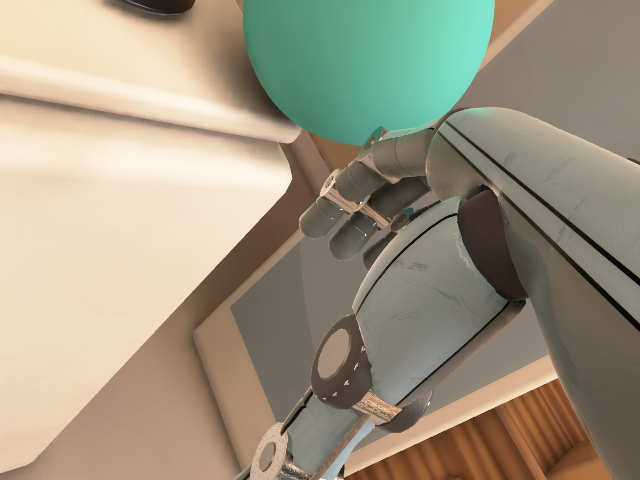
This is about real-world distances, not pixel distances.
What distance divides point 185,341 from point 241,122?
2.924 feet

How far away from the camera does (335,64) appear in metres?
0.30

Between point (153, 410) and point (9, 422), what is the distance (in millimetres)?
436

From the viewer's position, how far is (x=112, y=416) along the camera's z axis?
0.97m

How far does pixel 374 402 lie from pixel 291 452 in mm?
27

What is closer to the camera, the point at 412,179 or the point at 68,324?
the point at 412,179

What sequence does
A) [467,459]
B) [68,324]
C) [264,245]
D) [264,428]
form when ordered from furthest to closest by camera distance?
[264,245] → [264,428] → [467,459] → [68,324]

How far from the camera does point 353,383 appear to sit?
116 mm

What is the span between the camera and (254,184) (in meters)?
0.40

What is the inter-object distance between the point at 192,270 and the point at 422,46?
0.29 metres

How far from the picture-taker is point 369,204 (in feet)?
0.79

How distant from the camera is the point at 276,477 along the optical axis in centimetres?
12.6

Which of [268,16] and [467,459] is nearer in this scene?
[268,16]

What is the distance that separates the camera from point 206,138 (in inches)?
14.56

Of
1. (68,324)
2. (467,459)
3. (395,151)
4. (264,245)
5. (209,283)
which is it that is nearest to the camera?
(395,151)

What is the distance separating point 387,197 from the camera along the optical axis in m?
0.23

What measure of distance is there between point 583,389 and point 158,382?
1.11 meters

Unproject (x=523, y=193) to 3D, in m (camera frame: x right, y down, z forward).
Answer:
(0.038, -0.009, 0.095)

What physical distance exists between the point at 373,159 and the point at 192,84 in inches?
7.94

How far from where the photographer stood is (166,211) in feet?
1.22

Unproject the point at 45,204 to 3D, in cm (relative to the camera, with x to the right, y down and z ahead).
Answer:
(-16.5, -2.1, 30.8)

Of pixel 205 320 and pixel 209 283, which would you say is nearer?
pixel 205 320

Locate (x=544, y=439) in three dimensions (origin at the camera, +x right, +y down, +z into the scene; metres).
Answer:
(0.392, 0.348, 0.892)
